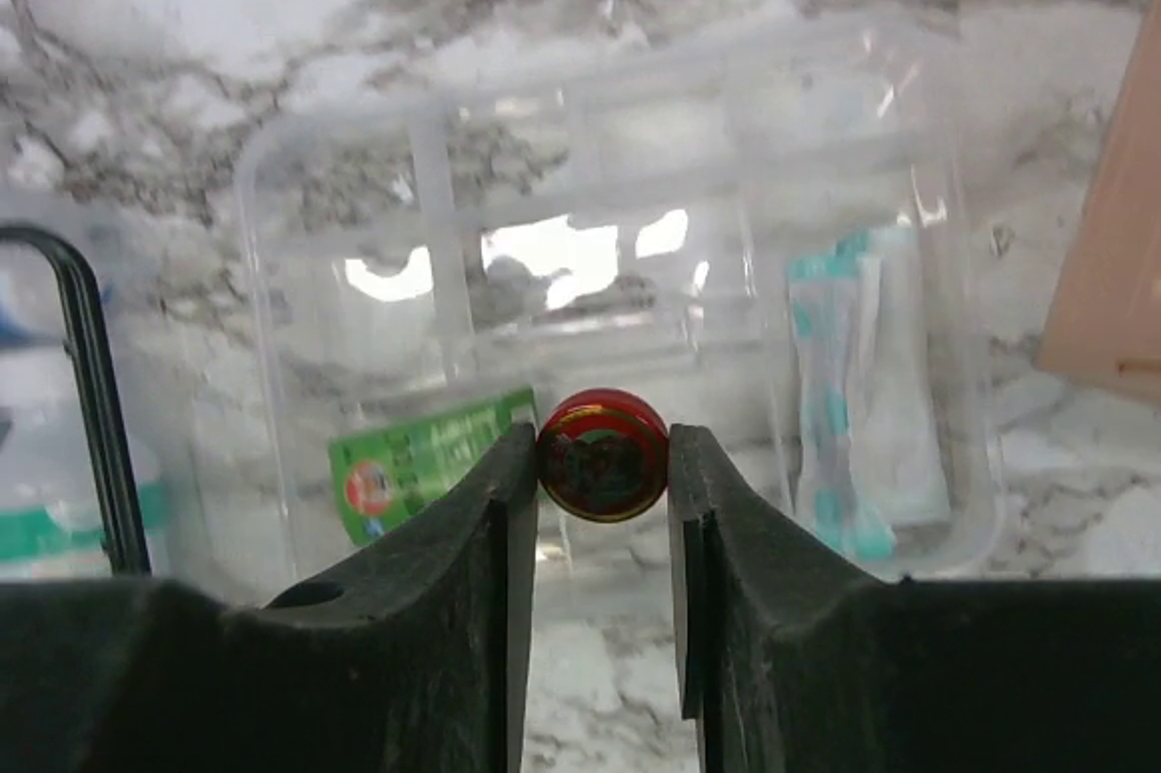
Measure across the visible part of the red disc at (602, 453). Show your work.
True size ≈ 2.5 cm
Edge pixels: (602, 388), (602, 522)
Size in pixels = 522 - 388 = 134 px
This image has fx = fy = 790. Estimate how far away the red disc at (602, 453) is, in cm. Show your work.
Distance from the camera = focal length × true size / size in pixels = 790 × 2.5 / 134 = 14.7 cm
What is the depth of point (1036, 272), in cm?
23.1
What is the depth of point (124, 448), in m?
0.185
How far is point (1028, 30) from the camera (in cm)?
23.0
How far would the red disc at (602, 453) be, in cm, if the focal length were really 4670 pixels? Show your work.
Distance from the camera = focal length × true size / size in pixels = 4670 × 2.5 / 134 = 87.1 cm
